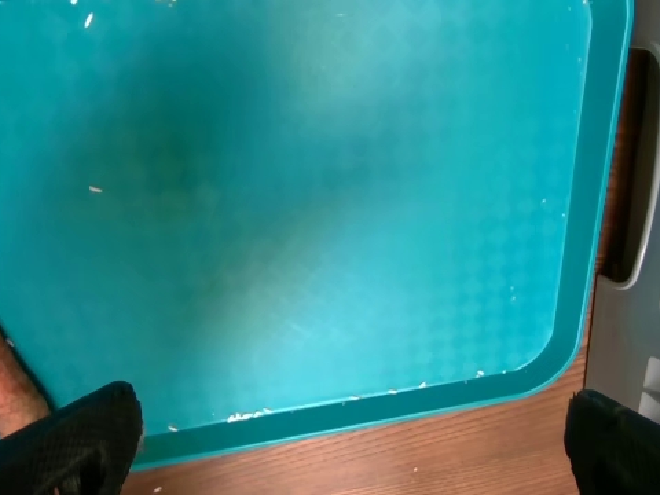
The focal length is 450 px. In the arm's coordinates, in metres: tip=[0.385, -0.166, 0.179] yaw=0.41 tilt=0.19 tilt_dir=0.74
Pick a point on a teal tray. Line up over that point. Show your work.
Teal tray: pixel (299, 193)
Where the gripper would land: (299, 188)
Offset right in the picture ≈ 0.000 m
Offset up in the picture ≈ -0.002 m
Picture right, in the arm's axes = (cos(yaw), sin(yaw)) = (cos(0.41), sin(0.41)) = (0.917, 0.399)
Picture up, in the arm's axes = (-sin(yaw), cos(yaw)) = (-0.399, 0.917)
Move = offset right · picture right + offset up · picture up = 0.000 · (0.917, 0.399) + (-0.002) · (-0.399, 0.917) = (0.001, -0.002) m
Target = tip + move = (0.385, -0.166) + (0.001, -0.002) = (0.386, -0.168) m
Distance to move = √(0.001² + (-0.002)²) = 0.002 m
Lined up already (within 0.02 m)? 0.002 < 0.02, so yes
